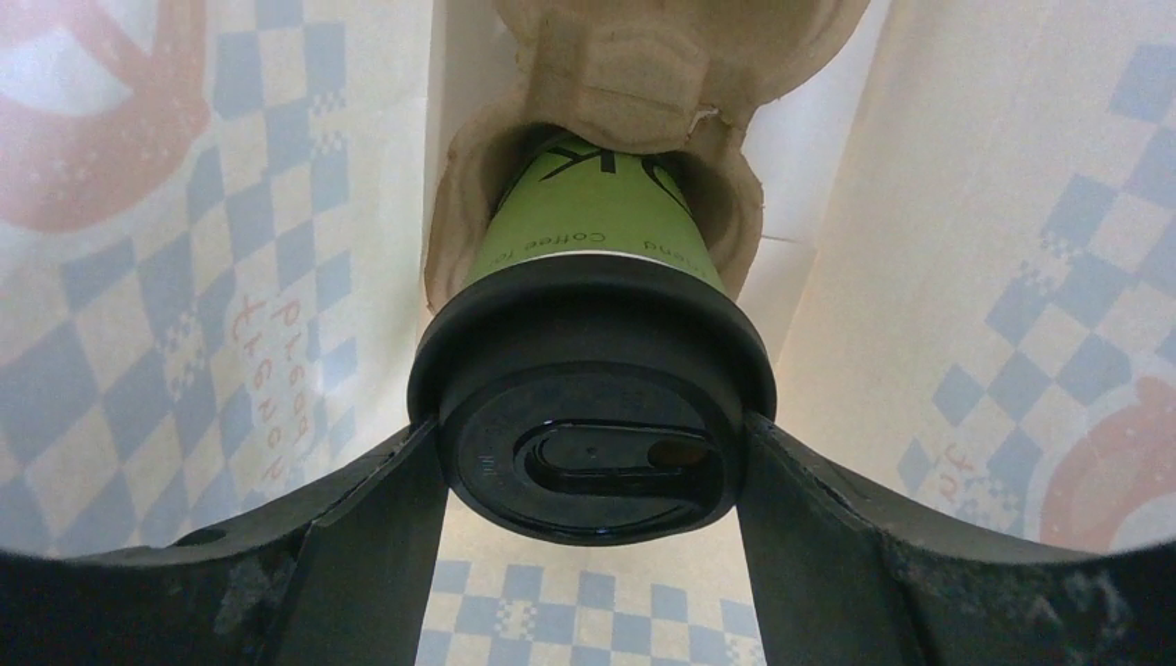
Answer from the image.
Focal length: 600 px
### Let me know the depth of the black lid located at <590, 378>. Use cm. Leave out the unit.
11.9

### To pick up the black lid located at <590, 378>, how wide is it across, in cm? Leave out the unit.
8.6

